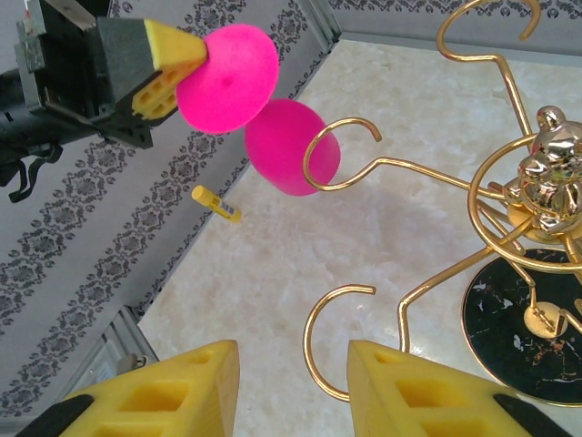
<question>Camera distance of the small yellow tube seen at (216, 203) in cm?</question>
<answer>62 centimeters.</answer>
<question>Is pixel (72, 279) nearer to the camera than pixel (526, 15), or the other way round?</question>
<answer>Pixel (526, 15).</answer>
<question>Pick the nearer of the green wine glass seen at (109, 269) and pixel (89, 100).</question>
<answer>There isn't a green wine glass in this view.</answer>
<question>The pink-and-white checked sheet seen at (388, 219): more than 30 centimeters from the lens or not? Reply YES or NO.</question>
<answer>I can't answer that: there isn't a pink-and-white checked sheet in the photo.</answer>
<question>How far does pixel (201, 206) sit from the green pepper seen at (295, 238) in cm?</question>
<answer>I can't see the green pepper here.</answer>
